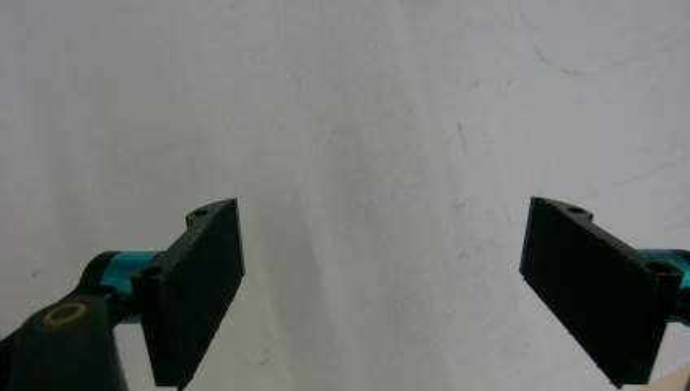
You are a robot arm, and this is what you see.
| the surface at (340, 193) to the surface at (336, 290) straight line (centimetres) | 5.0 |
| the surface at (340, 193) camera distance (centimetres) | 18.4 |
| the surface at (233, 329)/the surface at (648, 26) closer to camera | surface at (233, 329) |
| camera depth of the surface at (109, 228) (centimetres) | 16.2 |
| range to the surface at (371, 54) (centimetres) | 19.1 |
